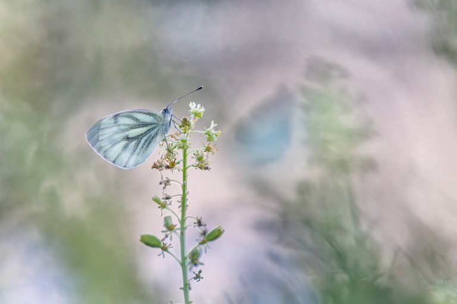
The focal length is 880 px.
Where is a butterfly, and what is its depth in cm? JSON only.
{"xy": [131, 134], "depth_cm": 30.2}
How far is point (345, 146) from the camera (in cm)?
25.9
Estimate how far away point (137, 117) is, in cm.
30.5
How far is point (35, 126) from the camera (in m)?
0.436
